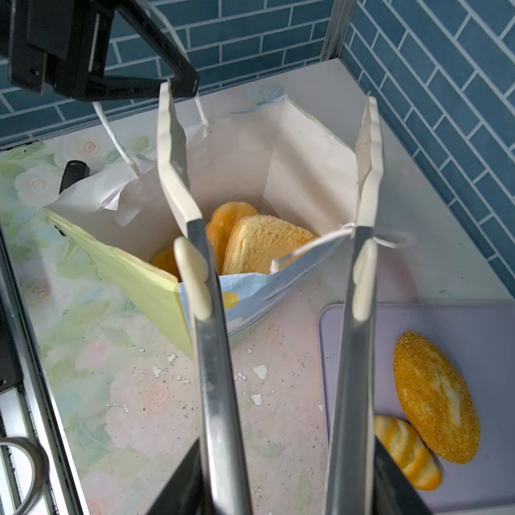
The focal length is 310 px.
The sideways direction that takes the gripper away from the seeded loaf at pixel column 435, row 397 is left.
To bring the ridged roll at pixel column 408, row 452 to the horizontal middle of the image, push it to the left.
